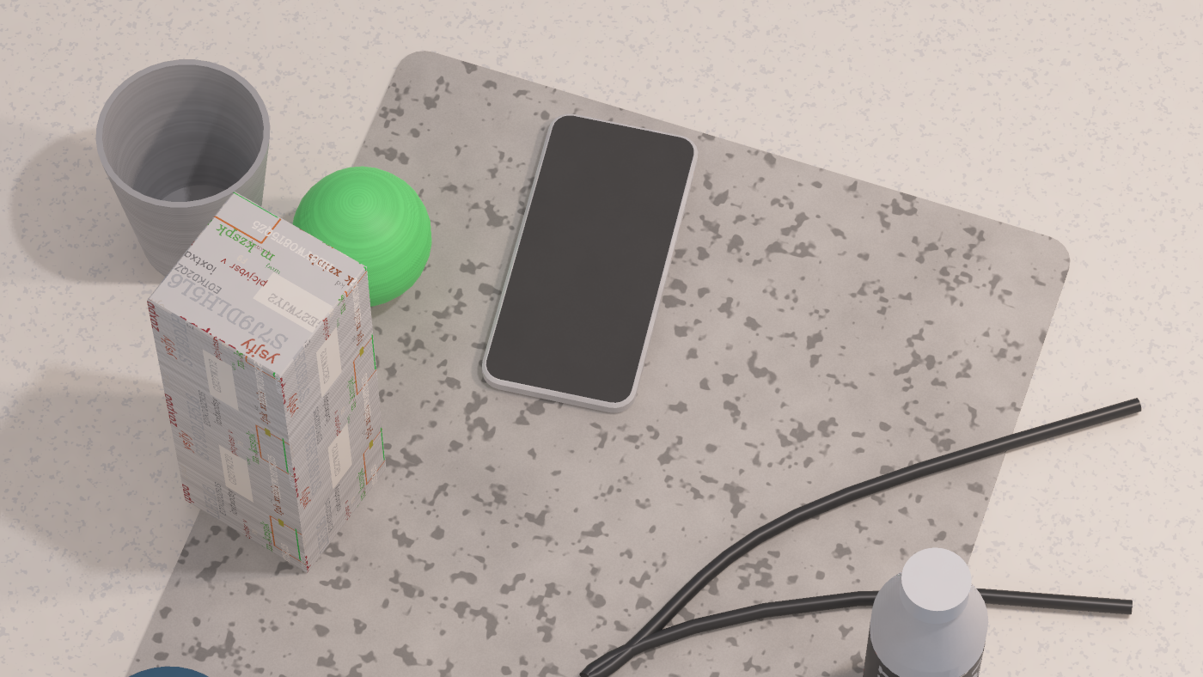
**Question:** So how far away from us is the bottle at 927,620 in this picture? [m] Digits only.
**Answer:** 1.8

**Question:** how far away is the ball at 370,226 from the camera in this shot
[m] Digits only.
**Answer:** 1.9

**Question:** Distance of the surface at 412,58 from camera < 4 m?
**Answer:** yes

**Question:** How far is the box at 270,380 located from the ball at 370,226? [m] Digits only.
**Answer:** 0.2

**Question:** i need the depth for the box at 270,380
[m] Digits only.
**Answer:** 1.8

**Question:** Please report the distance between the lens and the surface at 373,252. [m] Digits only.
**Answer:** 1.9

